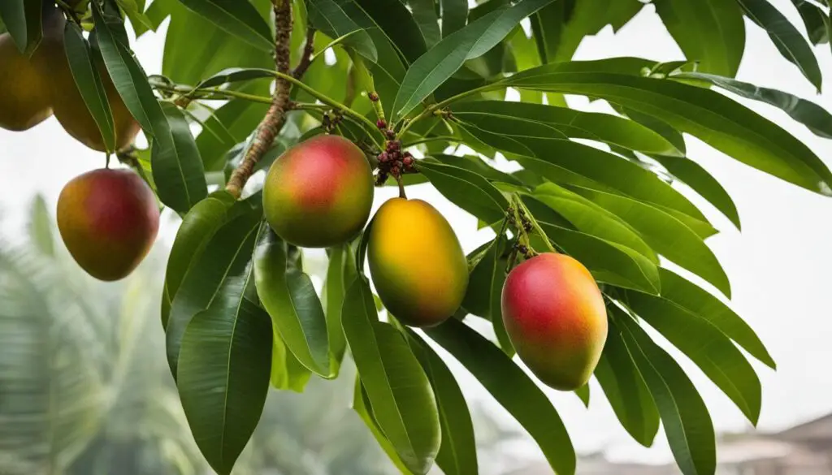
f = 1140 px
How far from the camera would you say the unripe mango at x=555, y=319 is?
Approx. 32.3 in.
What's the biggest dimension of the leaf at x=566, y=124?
Approx. 7.3 in.
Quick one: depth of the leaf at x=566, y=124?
Approx. 35.8 in.
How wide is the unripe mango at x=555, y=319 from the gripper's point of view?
Approx. 2.8 in.
